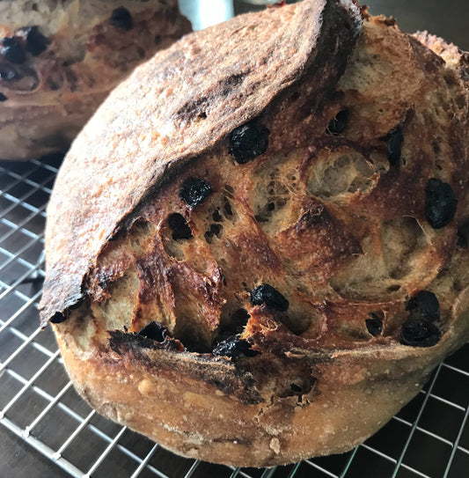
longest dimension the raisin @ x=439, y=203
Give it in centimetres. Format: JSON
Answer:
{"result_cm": 1.6}
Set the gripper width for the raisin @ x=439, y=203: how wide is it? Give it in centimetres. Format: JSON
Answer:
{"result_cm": 1.0}
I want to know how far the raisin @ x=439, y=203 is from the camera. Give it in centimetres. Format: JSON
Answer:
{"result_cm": 27.0}
